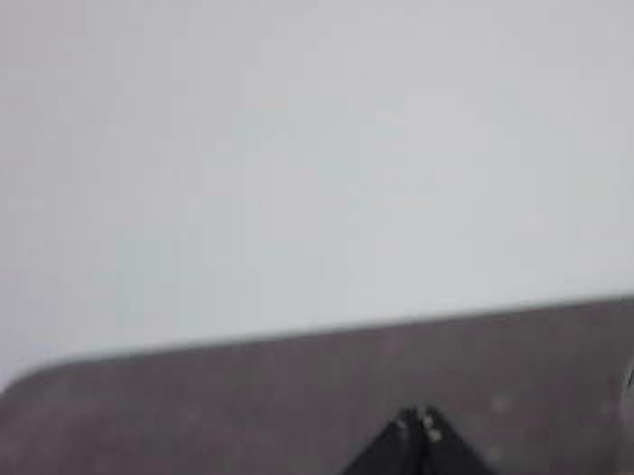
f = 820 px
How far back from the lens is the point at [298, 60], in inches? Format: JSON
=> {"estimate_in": 30.0}
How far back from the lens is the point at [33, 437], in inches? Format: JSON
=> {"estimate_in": 27.5}
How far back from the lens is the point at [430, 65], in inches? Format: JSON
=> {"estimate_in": 29.9}
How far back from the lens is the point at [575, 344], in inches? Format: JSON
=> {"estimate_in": 28.2}
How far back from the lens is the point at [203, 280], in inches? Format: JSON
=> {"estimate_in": 32.6}
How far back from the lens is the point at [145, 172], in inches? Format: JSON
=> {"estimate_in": 31.3}
